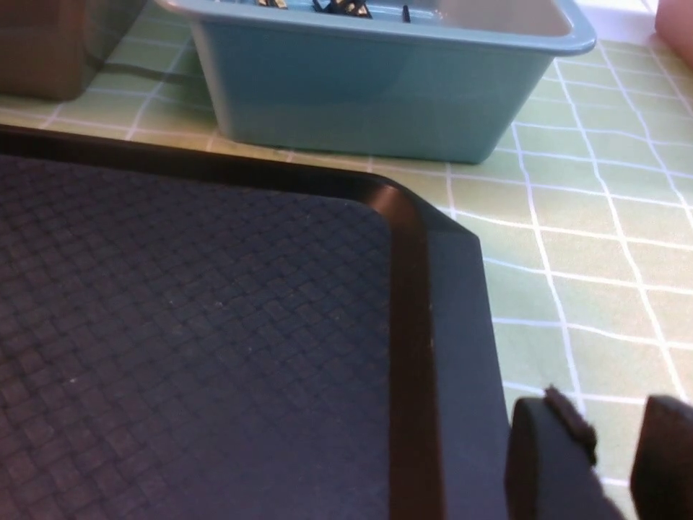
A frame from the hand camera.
Q: What distance is the spot at <68, 25> from the camera at?
Options: 34.0 cm | 318.4 cm | 71.7 cm | 151.1 cm
A: 34.0 cm
Q: the spot at <206, 414> vs the black tray at <439, 304>, which is further away
Options: the black tray at <439, 304> | the spot at <206, 414>
A: the black tray at <439, 304>
Q: quick check: the spot at <41, 38> or the spot at <675, 50> closer to cam?
Options: the spot at <675, 50> | the spot at <41, 38>
A: the spot at <41, 38>
